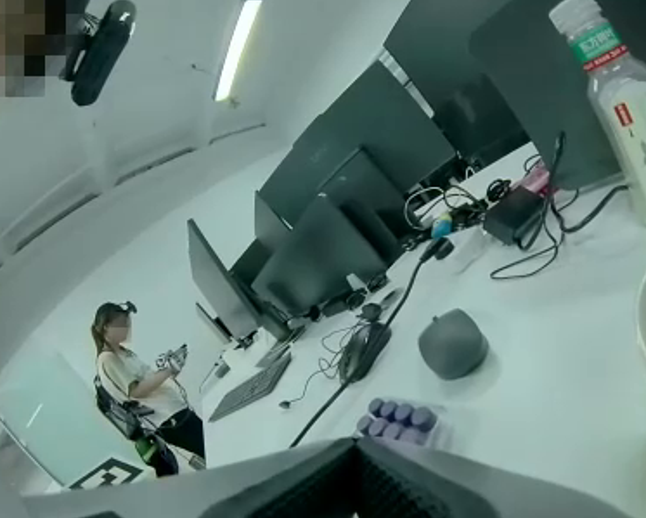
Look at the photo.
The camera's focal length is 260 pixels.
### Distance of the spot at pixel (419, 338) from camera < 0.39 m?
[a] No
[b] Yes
b

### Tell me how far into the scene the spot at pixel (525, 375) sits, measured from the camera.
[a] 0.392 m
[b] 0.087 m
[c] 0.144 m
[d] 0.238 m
c

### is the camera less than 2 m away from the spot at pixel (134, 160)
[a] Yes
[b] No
b

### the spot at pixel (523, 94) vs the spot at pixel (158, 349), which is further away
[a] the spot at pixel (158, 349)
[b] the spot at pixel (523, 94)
a

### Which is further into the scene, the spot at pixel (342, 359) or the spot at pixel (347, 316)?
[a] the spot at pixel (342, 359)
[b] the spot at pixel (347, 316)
b

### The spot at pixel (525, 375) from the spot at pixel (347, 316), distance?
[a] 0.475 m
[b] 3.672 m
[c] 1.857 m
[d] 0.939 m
a

